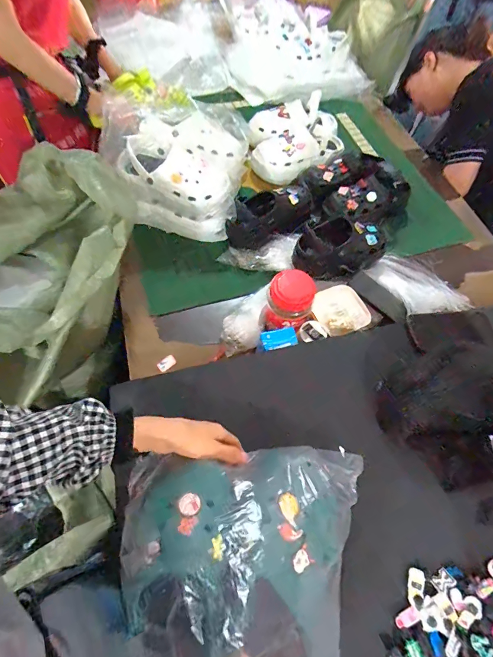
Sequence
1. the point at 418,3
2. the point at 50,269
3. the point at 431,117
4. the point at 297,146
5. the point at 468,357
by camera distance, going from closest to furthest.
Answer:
the point at 468,357 → the point at 50,269 → the point at 297,146 → the point at 431,117 → the point at 418,3

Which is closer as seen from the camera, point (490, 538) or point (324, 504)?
point (324, 504)

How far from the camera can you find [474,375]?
1.982 feet

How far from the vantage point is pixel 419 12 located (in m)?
1.49

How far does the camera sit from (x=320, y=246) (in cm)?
80.8

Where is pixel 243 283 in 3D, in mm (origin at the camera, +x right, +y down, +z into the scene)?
(-6, -106, 837)

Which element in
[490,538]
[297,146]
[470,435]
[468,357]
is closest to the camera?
[490,538]

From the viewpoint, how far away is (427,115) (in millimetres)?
1235

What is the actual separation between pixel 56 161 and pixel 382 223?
74.2cm

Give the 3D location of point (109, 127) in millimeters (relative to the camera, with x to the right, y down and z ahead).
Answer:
(-314, -459, 804)

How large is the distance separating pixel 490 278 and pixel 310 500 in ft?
2.36

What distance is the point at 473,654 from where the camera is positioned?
0.42 m

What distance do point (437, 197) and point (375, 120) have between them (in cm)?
33.4

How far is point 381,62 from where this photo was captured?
5.564ft

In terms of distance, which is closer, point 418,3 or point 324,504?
point 324,504

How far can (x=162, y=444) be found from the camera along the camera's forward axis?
0.42 metres

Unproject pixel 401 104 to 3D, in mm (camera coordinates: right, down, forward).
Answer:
(544, -787, 1232)

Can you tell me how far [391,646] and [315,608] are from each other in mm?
135

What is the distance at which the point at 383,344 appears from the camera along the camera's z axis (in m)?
0.64

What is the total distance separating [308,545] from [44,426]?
32.5 cm

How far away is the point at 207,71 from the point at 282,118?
0.49 m

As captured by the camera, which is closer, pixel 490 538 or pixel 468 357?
pixel 490 538

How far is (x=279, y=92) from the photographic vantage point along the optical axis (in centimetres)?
123.3
